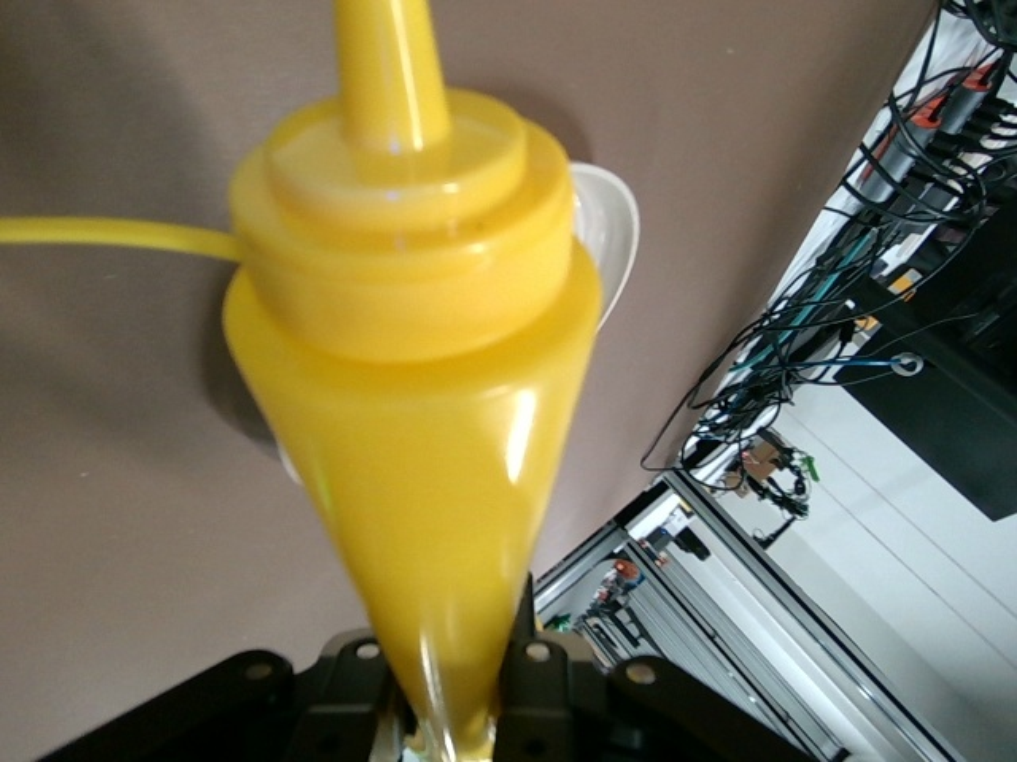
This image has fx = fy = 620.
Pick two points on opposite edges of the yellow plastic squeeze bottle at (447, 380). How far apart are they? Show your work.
Actual size: about 3.8 cm
Endpoints: (242, 369), (578, 387)
Size in pixels = sqrt((578 - 242)^2 + (387 - 369)^2) = 336 px
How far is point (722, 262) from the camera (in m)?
0.531
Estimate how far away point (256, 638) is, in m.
0.450
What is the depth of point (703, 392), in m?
0.886
